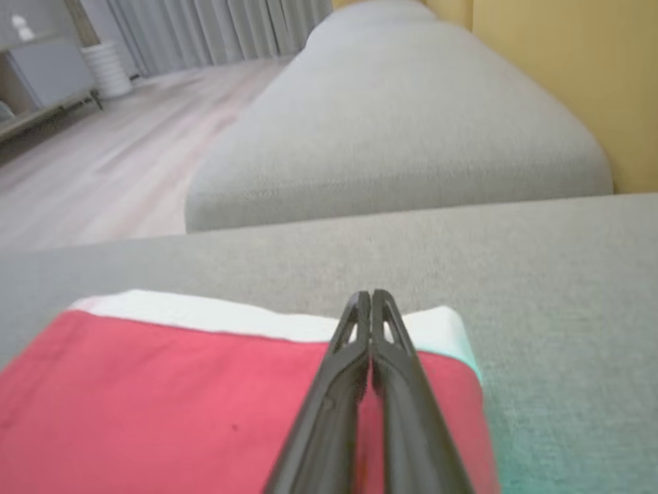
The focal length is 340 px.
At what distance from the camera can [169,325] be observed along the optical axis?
0.128 meters

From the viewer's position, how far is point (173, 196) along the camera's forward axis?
1255 mm

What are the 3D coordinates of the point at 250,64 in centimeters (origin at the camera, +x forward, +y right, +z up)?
(302.8, -64.5, 151.7)

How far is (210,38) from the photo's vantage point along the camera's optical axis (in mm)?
3198

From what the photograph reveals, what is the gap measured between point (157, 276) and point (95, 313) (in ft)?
0.351

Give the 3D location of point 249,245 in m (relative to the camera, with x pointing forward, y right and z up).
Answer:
(0.258, -0.058, 0.001)

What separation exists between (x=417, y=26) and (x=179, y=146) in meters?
1.156

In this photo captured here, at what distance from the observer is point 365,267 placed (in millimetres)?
209

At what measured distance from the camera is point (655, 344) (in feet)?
0.421

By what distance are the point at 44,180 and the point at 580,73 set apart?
2.017 metres

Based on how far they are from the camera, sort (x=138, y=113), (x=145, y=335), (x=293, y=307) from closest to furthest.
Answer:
(x=145, y=335) → (x=293, y=307) → (x=138, y=113)

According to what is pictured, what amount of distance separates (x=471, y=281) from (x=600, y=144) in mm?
392

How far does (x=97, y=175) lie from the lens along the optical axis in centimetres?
156.2

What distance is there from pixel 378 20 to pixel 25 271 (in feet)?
5.112

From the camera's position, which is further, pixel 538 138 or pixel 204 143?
pixel 204 143

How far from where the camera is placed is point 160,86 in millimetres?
2922

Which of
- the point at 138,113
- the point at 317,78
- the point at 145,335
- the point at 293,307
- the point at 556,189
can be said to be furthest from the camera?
the point at 138,113

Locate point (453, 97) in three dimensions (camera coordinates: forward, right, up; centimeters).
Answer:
(47.8, 17.7, 21.1)

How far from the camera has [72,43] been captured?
236.1 centimetres

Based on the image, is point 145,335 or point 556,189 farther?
point 556,189

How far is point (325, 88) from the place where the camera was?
1.945 ft

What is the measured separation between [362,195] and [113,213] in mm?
1142
